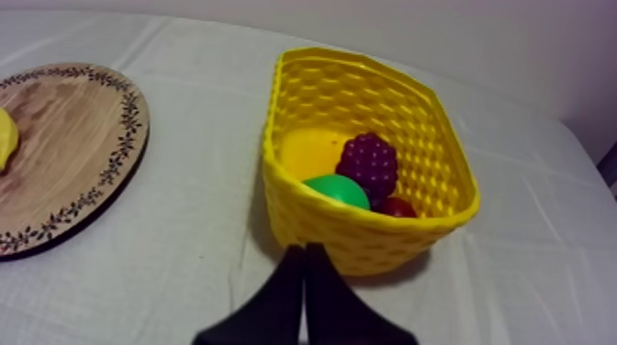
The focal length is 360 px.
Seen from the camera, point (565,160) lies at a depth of 58 cm.
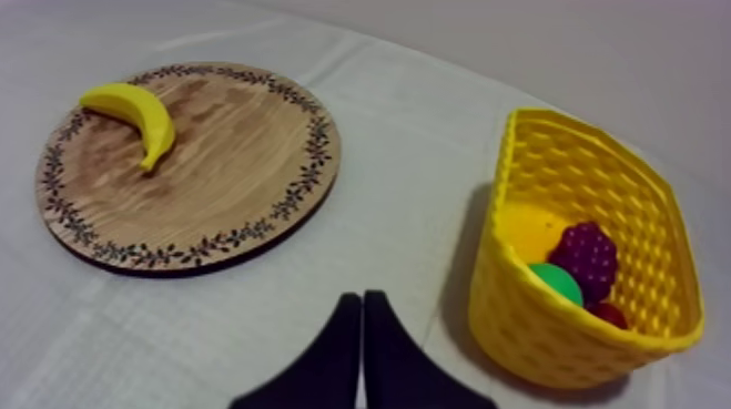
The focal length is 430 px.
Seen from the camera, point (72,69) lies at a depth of 46 cm.
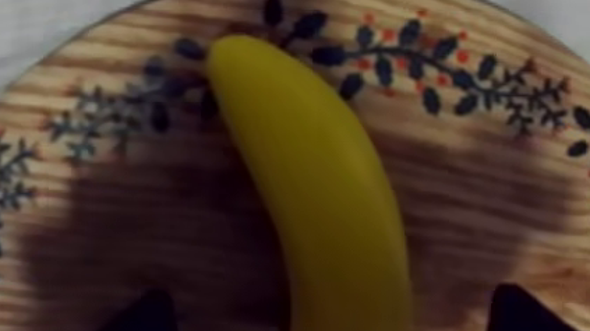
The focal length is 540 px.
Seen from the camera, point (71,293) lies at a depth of 15 cm.
